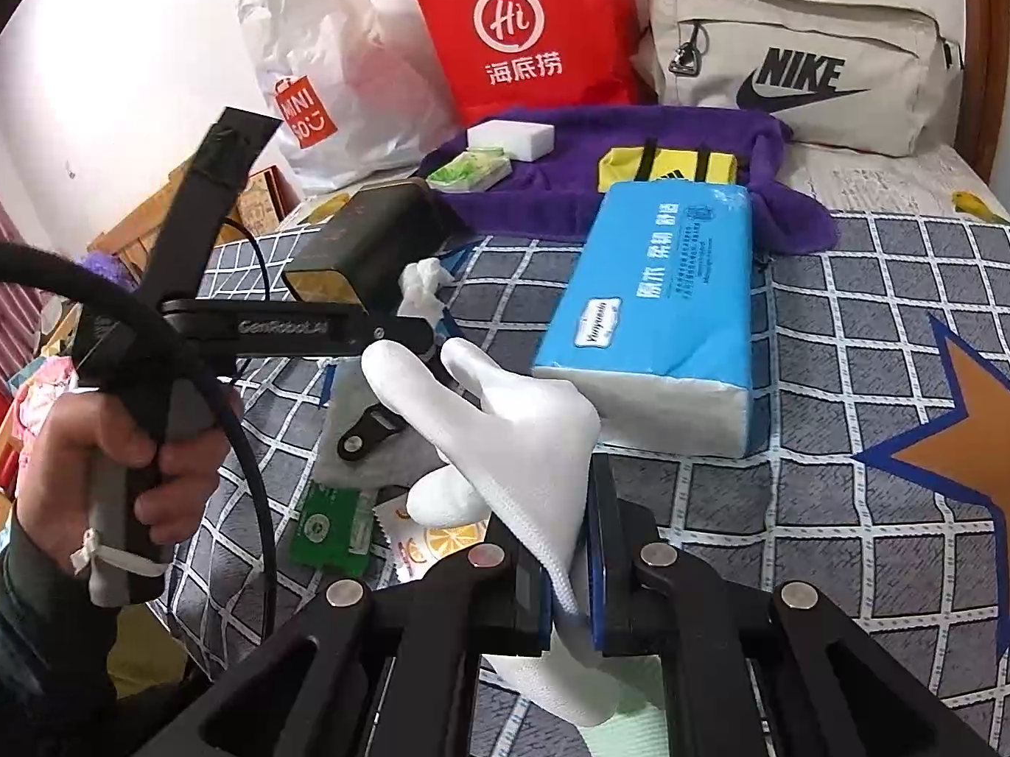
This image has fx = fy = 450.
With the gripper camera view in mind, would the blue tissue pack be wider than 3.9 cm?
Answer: Yes.
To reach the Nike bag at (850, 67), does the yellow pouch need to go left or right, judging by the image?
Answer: Right.
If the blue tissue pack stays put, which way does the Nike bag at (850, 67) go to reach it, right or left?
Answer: Left.
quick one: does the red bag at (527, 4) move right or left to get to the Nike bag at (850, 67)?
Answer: Right.
